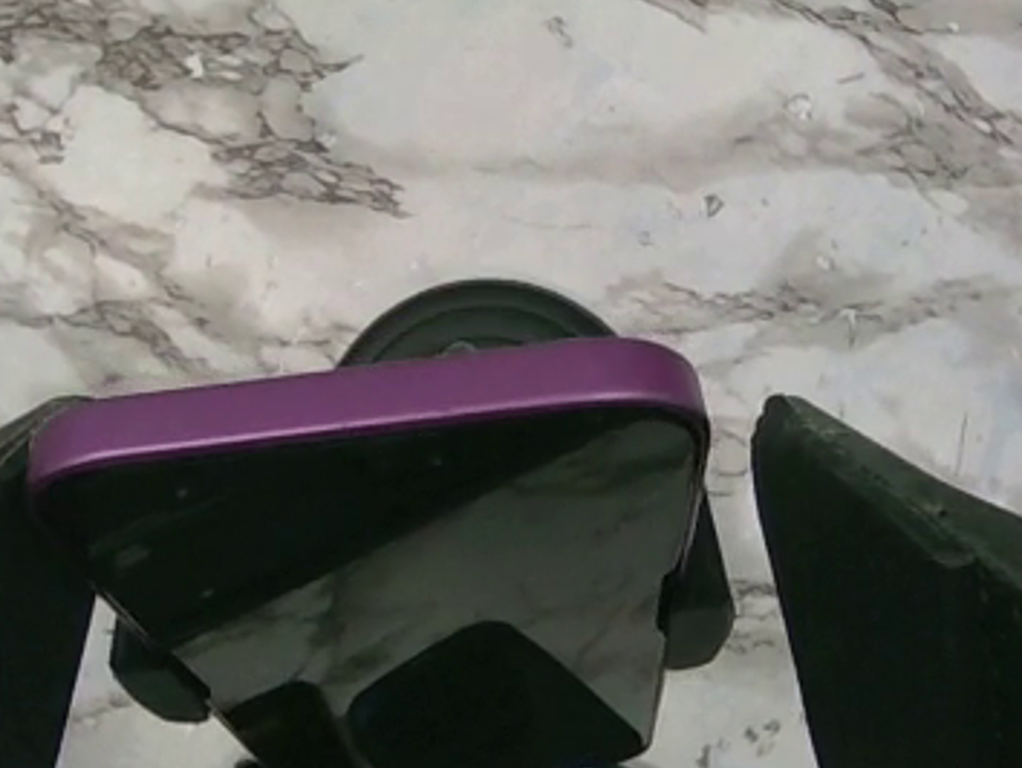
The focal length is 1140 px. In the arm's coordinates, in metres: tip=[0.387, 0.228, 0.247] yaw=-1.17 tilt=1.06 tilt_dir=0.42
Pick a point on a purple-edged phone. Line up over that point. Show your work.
Purple-edged phone: at (379, 529)
Spot straight below the gripper: (429, 425)
Error right in the image ≈ -0.004 m
Error up in the image ≈ -0.012 m
Image right, in the arm's axes = (cos(yaw), sin(yaw)) = (cos(-1.17), sin(-1.17)) = (0.390, -0.921)
Image up, in the arm's axes = (-sin(yaw), cos(yaw)) = (0.921, 0.390)
Move = error right × image right + error up × image up = -0.004 × (0.390, -0.921) + (-0.012) × (0.921, 0.390) = (-0.013, -0.001) m
New position = tip + move = (0.387, 0.228) + (-0.013, -0.001) = (0.374, 0.227) m
Distance to move = √((-0.013)² + (-0.001)²) = 0.013 m
Lined up already (within 0.02 m)? 0.013 < 0.02, so yes
